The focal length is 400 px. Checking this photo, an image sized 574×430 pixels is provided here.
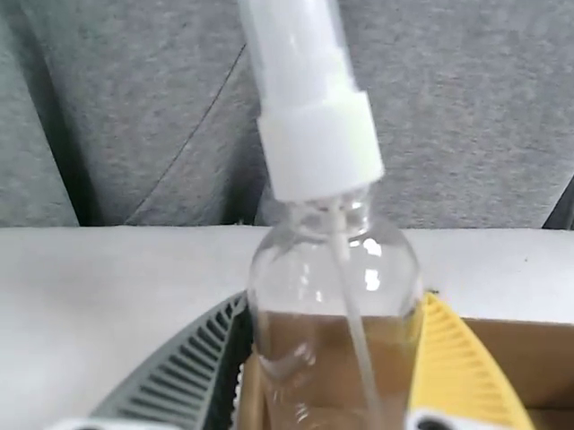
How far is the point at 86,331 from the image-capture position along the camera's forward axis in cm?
20.2

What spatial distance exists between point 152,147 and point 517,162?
240 mm

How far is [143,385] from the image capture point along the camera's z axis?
0.080 meters

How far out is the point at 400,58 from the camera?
0.226 meters

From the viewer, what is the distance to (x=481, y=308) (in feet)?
0.741

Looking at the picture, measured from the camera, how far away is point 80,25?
0.704 ft

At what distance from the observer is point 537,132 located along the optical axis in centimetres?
25.9

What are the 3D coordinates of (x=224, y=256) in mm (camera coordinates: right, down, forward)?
(-40, 26, 249)

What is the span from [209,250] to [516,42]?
0.702ft

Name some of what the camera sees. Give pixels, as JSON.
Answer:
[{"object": "bottle", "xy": [332, 305]}]

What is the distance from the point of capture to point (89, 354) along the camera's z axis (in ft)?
0.633

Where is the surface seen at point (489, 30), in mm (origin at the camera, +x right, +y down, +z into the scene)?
(109, -100, 220)

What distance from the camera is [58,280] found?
22.4 cm

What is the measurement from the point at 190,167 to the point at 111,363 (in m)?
0.128

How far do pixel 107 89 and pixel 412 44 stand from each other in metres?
0.175
